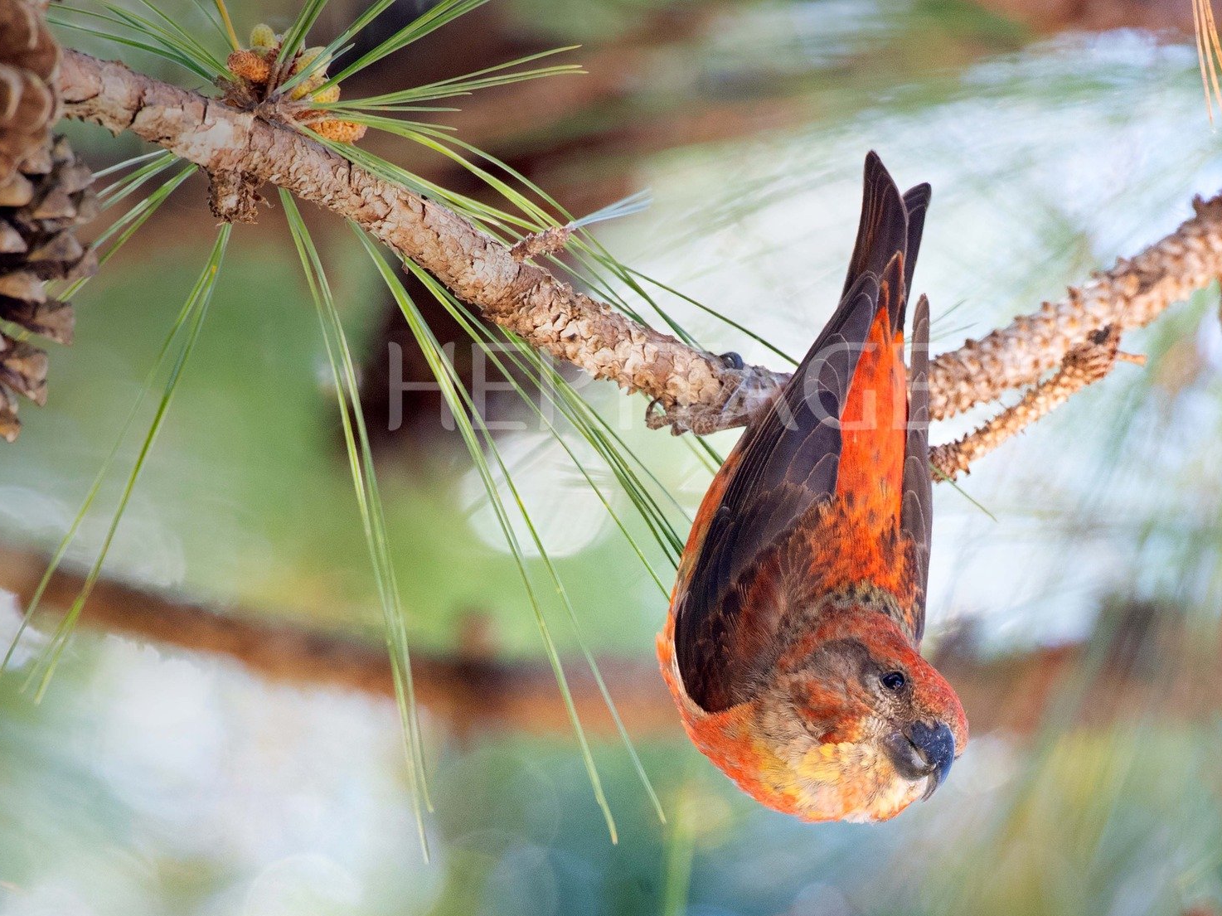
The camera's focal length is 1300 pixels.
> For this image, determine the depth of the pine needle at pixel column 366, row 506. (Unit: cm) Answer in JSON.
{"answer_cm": 22.2}
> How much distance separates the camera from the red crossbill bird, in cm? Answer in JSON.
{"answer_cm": 30.4}
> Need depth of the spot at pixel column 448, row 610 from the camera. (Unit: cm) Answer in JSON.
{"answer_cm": 37.2}
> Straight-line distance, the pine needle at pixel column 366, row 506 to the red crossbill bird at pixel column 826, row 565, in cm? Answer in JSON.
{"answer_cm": 12.1}
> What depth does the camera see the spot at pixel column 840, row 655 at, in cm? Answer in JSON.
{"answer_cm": 28.4}
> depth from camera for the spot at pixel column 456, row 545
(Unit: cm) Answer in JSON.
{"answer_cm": 37.3}
